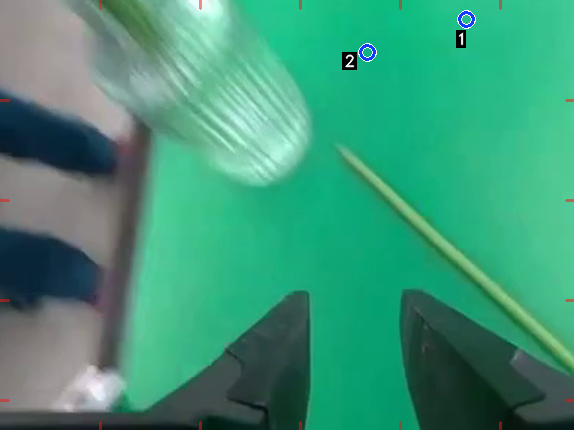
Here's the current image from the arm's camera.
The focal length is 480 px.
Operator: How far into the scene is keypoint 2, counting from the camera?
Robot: Around 252 millimetres.
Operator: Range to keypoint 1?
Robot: It's about 234 millimetres away.
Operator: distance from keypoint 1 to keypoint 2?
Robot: ~51 millimetres
